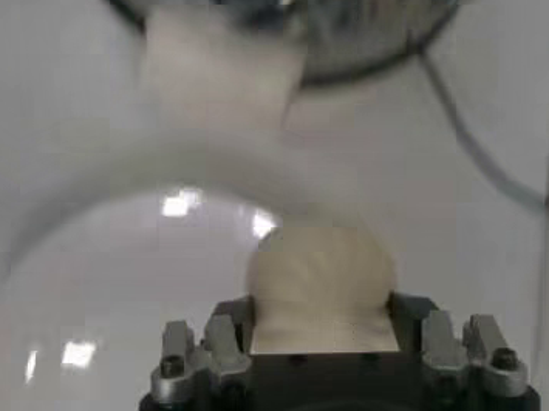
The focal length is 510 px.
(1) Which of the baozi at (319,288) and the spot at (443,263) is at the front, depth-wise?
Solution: The baozi at (319,288).
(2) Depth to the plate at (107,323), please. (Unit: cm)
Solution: Approximately 44.1 cm.
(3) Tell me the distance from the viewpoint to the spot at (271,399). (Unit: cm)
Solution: Approximately 14.9 cm.
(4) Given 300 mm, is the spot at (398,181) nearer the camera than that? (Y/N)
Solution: N.
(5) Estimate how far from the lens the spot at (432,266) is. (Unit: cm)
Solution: Approximately 48.3 cm.
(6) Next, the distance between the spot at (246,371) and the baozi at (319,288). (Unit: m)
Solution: Approximately 0.084 m.
